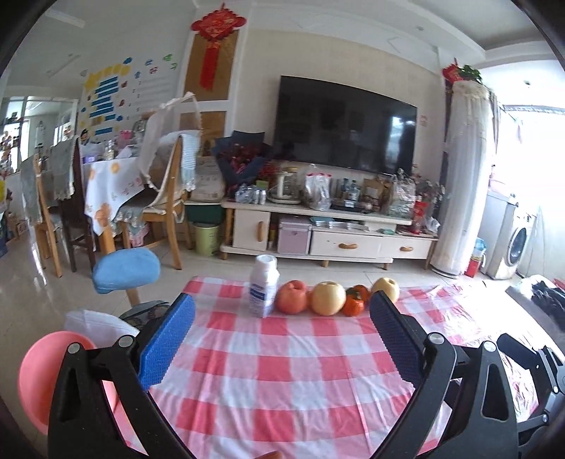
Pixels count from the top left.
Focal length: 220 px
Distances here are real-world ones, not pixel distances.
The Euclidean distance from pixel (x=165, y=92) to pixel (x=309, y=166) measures 1.5 metres.
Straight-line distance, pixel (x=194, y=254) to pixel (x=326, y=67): 1.9 metres.
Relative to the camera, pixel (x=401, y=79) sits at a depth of 1.4 metres.
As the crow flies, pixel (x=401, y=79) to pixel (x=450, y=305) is 1.9 metres.
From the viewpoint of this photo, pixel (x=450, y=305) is 0.5 metres away.
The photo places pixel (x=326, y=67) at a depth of 1.4 metres.
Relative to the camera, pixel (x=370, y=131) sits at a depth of 1.5 metres.
